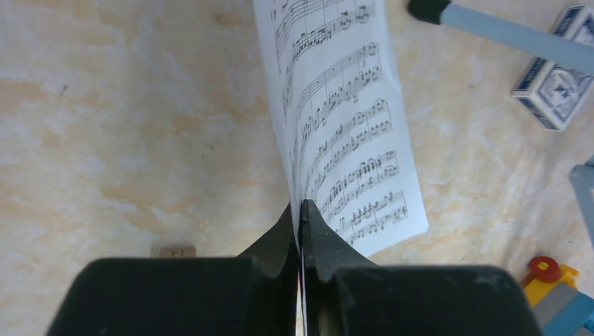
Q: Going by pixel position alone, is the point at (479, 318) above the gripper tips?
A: no
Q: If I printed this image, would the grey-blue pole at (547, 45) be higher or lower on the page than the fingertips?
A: higher
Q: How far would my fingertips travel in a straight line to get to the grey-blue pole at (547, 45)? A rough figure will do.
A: 175 mm
